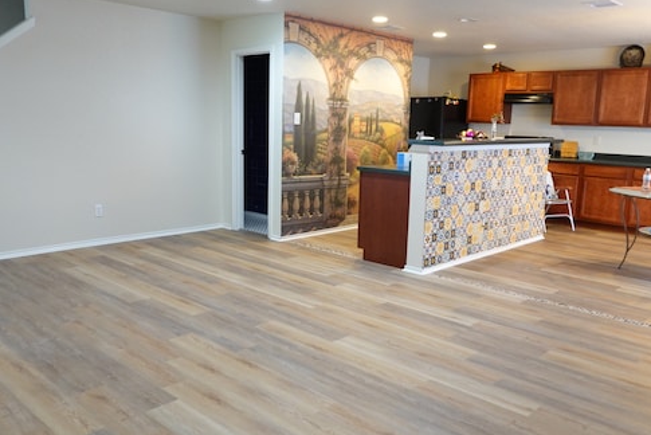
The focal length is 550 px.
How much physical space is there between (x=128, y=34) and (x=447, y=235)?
3.78 m

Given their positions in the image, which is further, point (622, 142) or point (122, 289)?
point (622, 142)

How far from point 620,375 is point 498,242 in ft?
9.71

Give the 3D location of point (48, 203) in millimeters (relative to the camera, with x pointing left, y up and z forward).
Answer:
(2651, 135, 5353)

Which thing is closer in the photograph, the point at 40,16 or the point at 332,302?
the point at 332,302

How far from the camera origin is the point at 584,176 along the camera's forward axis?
7324mm

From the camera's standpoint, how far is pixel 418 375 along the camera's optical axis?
2.93m

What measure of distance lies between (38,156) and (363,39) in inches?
150

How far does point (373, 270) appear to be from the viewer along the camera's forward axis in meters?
4.97

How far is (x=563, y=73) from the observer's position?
24.8 ft

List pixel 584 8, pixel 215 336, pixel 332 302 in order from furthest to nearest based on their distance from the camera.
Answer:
pixel 584 8, pixel 332 302, pixel 215 336

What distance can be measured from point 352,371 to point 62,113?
3986 mm

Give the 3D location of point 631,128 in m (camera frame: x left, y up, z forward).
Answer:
(-4.08, 1.19, 7.33)

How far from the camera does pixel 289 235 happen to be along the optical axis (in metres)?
6.23

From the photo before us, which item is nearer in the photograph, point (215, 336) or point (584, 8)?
point (215, 336)

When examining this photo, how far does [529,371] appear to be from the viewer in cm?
300

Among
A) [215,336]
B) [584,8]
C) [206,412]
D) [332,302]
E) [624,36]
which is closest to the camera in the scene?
[206,412]

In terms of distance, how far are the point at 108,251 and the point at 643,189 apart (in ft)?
16.7

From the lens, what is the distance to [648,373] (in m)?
2.99

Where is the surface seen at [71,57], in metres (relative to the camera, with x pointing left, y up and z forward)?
(2.41, 1.53, 5.30)

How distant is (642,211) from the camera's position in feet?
22.6

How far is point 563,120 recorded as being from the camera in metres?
7.68

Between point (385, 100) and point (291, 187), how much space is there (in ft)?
6.29
